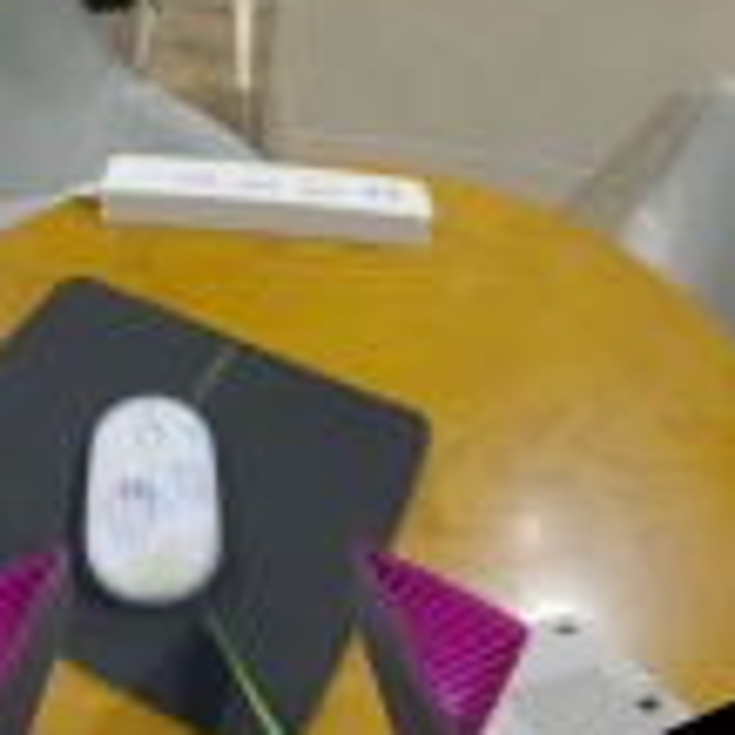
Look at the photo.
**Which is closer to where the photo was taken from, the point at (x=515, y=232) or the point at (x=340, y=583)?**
The point at (x=340, y=583).

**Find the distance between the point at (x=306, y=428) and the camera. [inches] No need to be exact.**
Roughly 12 inches.

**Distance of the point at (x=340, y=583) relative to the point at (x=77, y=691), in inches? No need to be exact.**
Roughly 5 inches.

